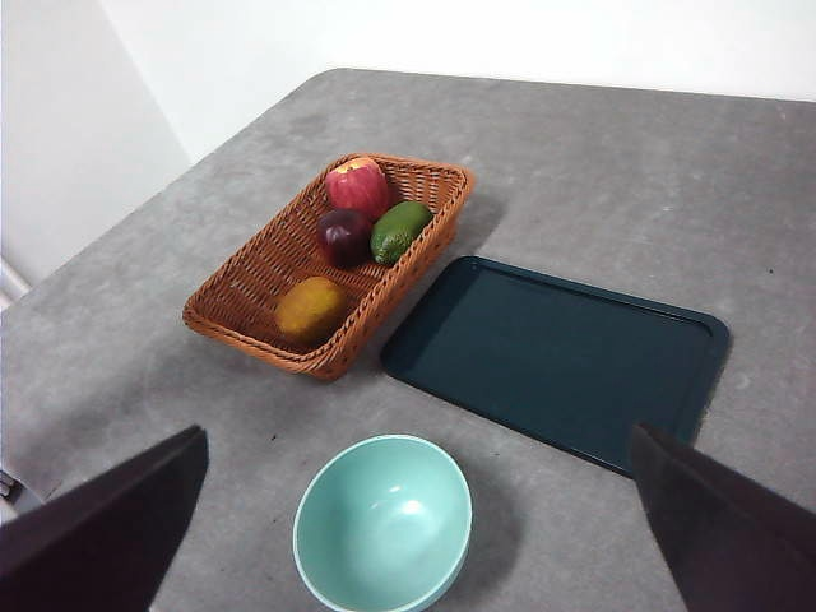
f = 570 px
Relative to the photo, should the dark tray at x=557, y=358 be pushed down or up so it arrives at the dark red-purple fruit at x=342, y=232? Up.
Would a person carrying the dark tray at x=557, y=358 over to the golden oval fruit have to move it toward the right or the left side of the photo? Left.
To get to the green fruit at x=402, y=230, what vertical direction in the photo does the dark tray at x=557, y=358 need to move in? Up.
Where the dark red-purple fruit at x=342, y=232 is the reference, is the dark tray at x=557, y=358 right or left of it in the photo? Right.
